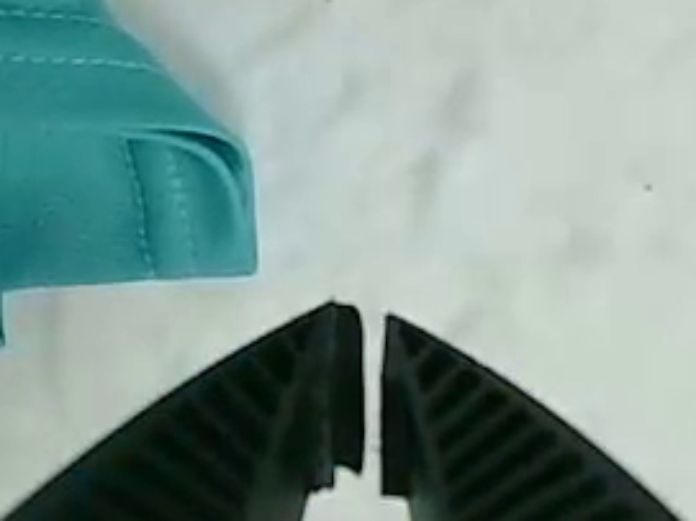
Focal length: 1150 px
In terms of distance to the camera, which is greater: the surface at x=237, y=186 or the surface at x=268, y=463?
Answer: The surface at x=237, y=186 is the more distant one.
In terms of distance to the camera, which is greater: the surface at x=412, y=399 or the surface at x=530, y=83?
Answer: The surface at x=530, y=83 is the more distant one.
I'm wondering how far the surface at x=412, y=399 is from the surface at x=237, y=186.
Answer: Straight line: 69 mm.
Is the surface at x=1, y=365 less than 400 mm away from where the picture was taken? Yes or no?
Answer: Yes.
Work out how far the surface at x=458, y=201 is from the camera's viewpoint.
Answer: That's 182 mm.
